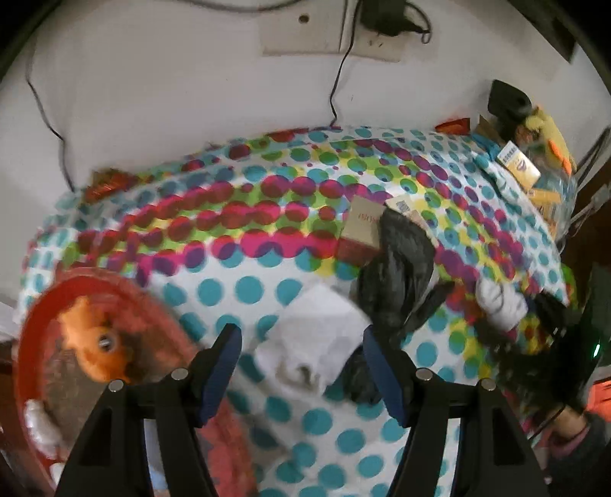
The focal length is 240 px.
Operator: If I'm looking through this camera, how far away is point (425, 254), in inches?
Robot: about 6.2 in
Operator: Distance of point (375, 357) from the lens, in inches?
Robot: about 3.7 in
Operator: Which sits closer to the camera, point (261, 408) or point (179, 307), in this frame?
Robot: point (261, 408)
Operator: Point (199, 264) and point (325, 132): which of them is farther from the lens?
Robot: point (325, 132)
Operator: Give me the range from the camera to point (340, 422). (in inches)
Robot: about 6.1 in
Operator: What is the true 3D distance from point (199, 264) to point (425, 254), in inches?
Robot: about 7.5 in
